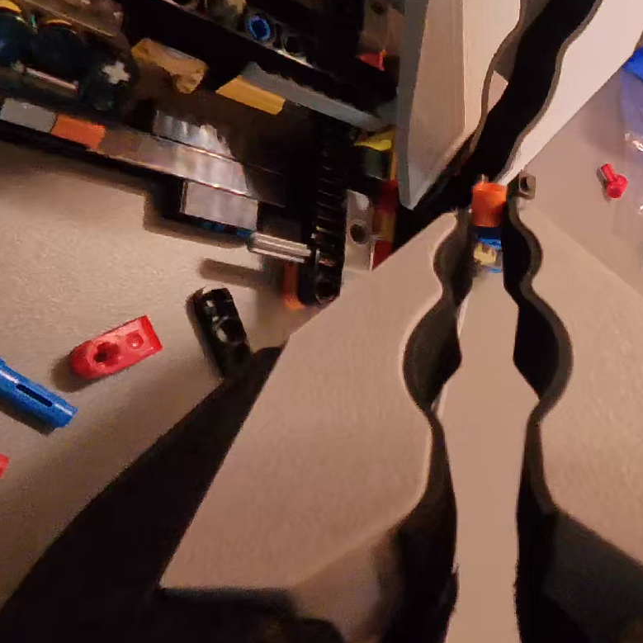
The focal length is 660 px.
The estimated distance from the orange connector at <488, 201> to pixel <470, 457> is 101 millimeters.
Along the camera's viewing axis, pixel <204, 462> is 83 millimeters out.
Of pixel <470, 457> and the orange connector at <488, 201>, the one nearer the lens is the orange connector at <488, 201>.
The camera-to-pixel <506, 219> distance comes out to 125 millimeters.
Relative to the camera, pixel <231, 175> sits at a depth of 164 millimeters.
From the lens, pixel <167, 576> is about 72 millimeters away.
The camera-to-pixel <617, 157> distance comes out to 279 millimeters.
